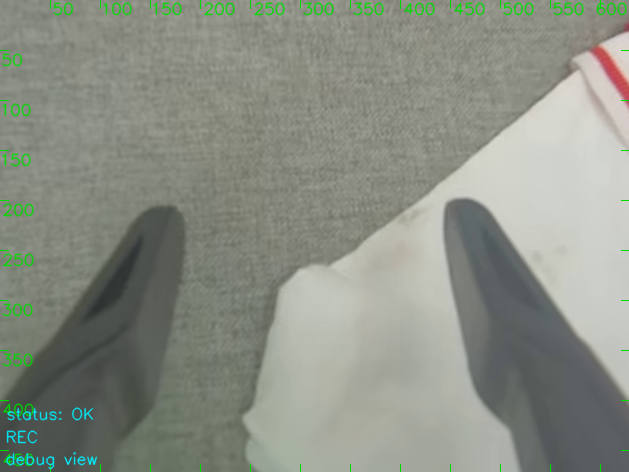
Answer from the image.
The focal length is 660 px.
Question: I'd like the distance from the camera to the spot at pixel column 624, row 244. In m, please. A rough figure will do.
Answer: 0.15 m

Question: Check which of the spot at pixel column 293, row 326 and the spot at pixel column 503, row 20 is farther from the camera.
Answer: The spot at pixel column 503, row 20

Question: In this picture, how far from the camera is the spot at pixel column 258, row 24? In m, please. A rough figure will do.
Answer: 0.16 m

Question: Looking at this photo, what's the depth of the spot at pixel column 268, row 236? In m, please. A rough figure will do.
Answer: 0.14 m

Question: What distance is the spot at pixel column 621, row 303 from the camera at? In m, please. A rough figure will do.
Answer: 0.15 m

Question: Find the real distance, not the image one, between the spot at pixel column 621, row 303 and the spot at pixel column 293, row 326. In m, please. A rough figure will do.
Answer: 0.07 m

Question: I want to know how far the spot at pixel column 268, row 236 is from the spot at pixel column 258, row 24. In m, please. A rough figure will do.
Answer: 0.05 m

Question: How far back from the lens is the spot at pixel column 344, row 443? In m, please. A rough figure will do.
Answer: 0.14 m

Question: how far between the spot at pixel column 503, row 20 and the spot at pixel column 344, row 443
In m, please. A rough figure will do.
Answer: 0.11 m

